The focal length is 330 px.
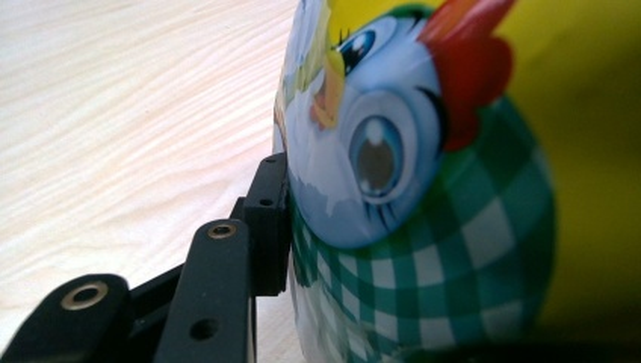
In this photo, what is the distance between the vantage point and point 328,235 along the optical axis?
2.94 inches

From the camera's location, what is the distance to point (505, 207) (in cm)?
4.6

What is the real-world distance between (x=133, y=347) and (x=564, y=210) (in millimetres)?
79

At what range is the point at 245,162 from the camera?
0.643ft

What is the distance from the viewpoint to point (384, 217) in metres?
0.061

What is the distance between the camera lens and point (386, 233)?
6.1 cm

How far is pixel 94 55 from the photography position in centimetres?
26.4

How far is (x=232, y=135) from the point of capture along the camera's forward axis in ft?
0.689

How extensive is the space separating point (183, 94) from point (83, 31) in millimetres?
141

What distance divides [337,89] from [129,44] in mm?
279

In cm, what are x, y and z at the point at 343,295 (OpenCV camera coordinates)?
(0.6, 2.6, 7.3)

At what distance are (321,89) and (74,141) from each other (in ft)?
0.672

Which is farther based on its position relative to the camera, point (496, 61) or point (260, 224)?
point (260, 224)

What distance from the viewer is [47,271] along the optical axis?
0.156m

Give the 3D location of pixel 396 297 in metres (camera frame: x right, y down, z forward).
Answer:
(0.015, 0.022, 0.061)

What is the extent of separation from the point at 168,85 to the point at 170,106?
24 mm

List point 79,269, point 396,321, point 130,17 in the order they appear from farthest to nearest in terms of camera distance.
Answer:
1. point 130,17
2. point 79,269
3. point 396,321

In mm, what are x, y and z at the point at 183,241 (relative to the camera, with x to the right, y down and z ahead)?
(-69, 31, 166)

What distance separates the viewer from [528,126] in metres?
0.043

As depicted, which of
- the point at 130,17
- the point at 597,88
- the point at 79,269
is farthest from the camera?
the point at 130,17

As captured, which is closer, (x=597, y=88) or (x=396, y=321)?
(x=597, y=88)

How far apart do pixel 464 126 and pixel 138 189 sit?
185 mm

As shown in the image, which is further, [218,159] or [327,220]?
[218,159]
